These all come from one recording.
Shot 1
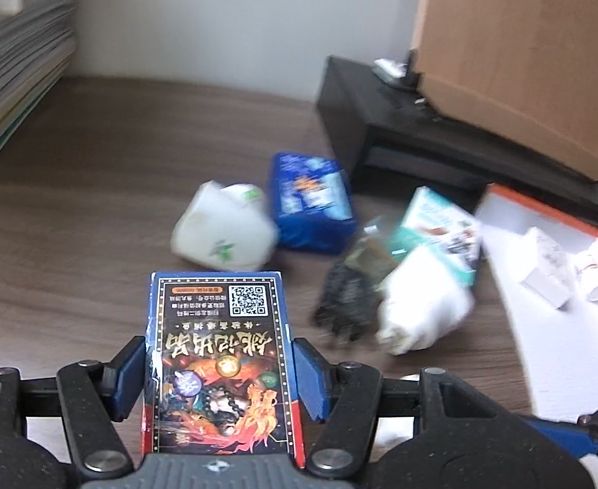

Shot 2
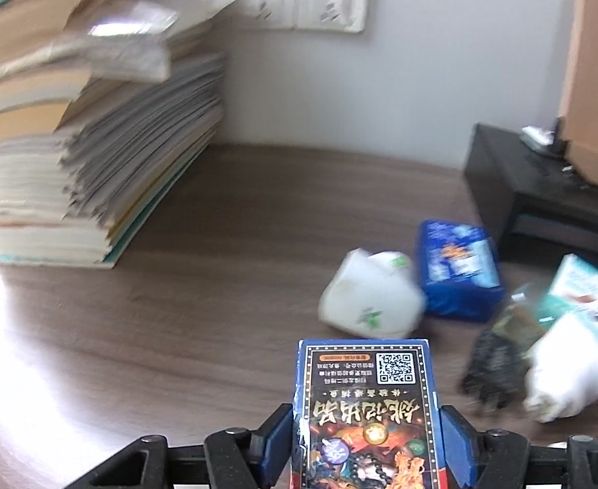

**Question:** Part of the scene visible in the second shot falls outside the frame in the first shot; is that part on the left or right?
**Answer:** left

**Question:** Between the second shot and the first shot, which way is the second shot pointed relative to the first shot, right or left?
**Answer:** left

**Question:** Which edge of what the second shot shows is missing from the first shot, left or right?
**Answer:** left

